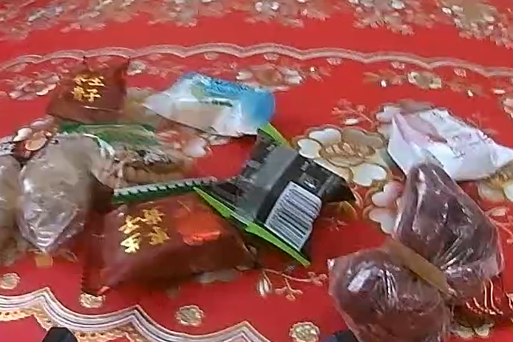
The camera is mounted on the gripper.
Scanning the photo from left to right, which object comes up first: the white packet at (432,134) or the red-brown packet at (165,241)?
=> the red-brown packet
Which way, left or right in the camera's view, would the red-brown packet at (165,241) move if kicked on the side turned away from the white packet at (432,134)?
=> right
